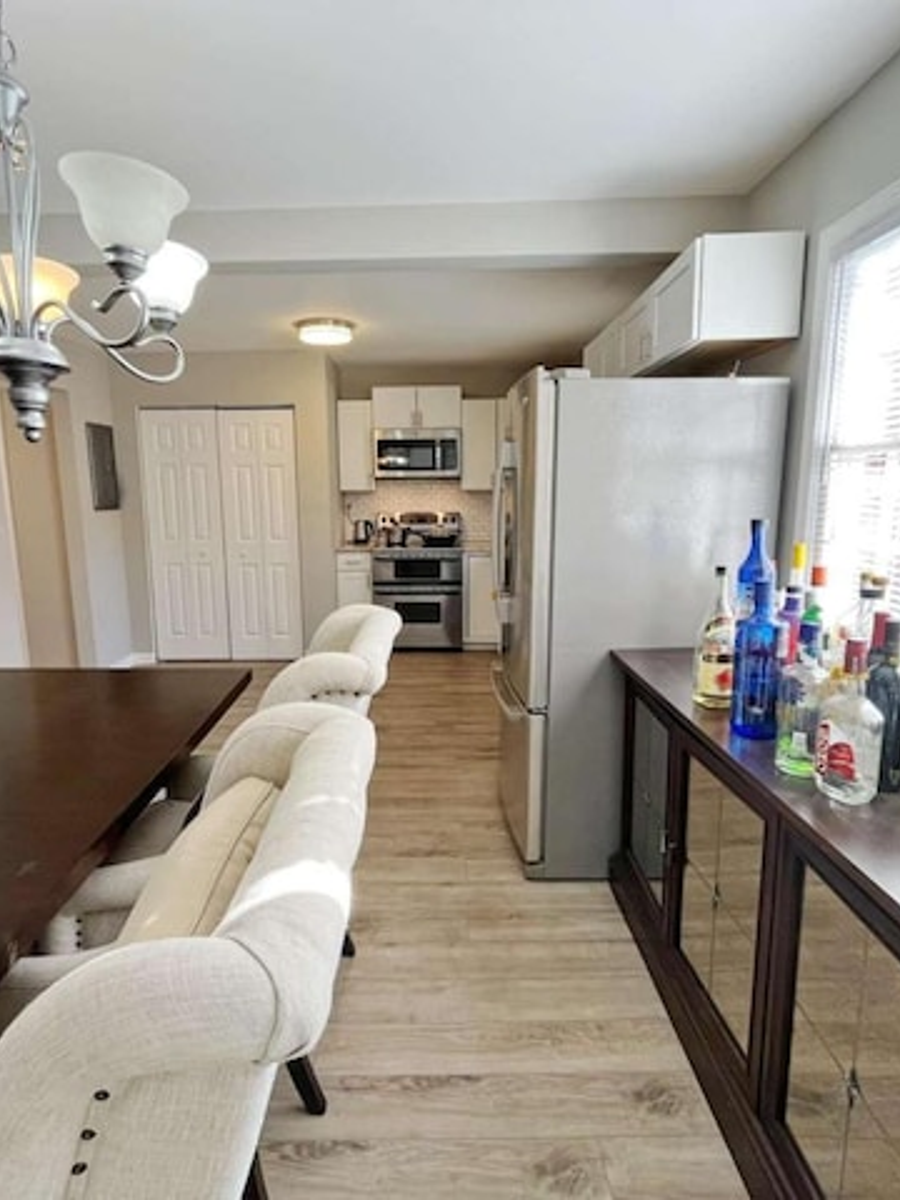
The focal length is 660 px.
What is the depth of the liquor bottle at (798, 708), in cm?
127.1
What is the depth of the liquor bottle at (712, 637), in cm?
163.9
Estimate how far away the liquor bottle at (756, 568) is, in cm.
170.0
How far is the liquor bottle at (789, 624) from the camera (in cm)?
144.0
